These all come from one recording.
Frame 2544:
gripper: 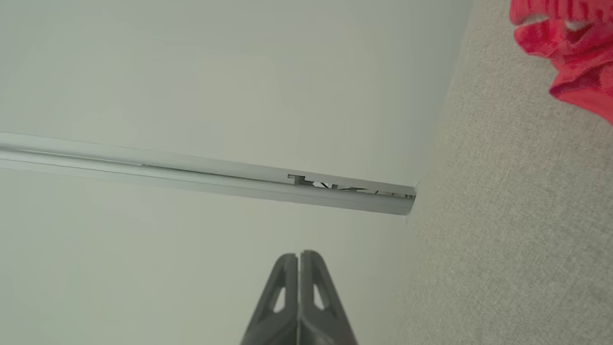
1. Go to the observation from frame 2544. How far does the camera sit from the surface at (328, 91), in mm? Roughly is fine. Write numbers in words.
seven hundred six millimetres
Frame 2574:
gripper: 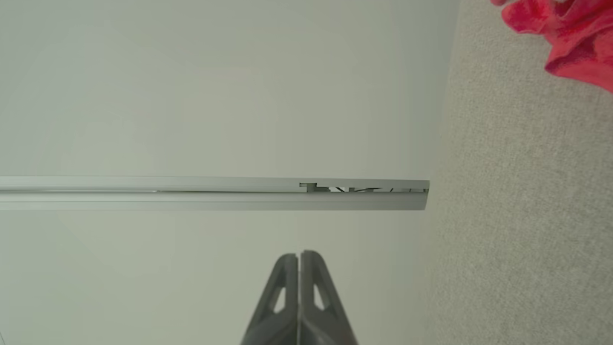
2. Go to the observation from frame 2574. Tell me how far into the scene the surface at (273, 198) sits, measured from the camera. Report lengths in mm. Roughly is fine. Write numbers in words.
seven hundred fifty-two millimetres
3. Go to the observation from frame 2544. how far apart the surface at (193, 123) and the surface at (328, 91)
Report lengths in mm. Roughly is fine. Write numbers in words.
two hundred sixty-one millimetres
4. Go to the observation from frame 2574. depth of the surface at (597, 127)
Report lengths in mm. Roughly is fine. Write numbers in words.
one hundred seventy-three millimetres
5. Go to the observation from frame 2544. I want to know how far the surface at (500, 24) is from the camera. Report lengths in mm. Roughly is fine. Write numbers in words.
three hundred seven millimetres
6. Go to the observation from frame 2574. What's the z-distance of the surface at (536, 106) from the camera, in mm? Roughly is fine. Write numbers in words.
two hundred twenty-one millimetres
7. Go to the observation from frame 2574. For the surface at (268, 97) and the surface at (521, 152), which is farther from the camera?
the surface at (268, 97)
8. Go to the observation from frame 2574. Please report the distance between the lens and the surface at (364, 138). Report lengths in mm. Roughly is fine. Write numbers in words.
seven hundred twenty-five millimetres
